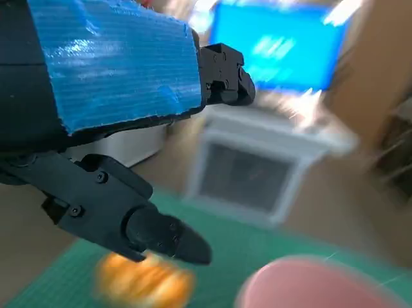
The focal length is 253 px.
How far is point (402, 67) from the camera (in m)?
2.721
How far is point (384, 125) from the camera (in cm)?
294.1
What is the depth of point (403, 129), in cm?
260.6
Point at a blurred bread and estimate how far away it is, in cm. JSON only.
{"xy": [145, 280], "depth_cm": 28.8}
